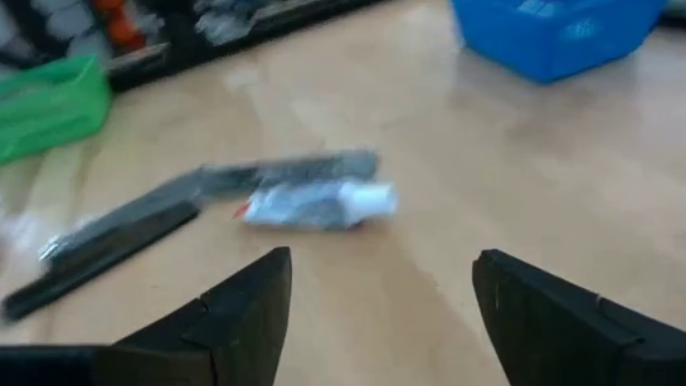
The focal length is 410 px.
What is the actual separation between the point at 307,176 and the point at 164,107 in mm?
257

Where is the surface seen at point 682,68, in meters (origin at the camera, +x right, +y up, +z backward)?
(0.245, 0.090, -0.296)

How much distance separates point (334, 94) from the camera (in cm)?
38.2

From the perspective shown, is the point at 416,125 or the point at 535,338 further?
the point at 416,125

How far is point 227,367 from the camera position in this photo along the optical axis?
64 millimetres

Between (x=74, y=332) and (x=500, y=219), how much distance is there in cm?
23.6

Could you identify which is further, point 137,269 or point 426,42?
point 426,42

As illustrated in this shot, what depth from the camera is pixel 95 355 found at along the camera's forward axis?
3.6cm

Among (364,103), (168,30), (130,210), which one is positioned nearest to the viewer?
(130,210)

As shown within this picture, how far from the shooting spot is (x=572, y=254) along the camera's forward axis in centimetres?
19.3

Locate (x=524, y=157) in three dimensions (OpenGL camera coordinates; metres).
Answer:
(0.112, 0.022, -0.255)

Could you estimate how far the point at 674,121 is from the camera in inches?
9.96

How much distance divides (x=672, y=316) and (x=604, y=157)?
10.7 cm

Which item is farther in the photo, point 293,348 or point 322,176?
point 322,176

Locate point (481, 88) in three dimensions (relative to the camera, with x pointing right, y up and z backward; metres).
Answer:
(0.112, 0.085, -0.334)

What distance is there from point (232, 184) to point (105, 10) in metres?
2.126

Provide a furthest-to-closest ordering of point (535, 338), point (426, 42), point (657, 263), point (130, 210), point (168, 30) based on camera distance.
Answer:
point (168, 30) → point (426, 42) → point (130, 210) → point (657, 263) → point (535, 338)

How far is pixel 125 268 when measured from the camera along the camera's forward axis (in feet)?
0.823

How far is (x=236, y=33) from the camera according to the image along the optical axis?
0.547m

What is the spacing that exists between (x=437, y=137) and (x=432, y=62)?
0.442 ft

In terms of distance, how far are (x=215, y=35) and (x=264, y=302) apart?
0.535 meters

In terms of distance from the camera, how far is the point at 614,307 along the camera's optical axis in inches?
2.81

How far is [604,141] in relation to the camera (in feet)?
0.826
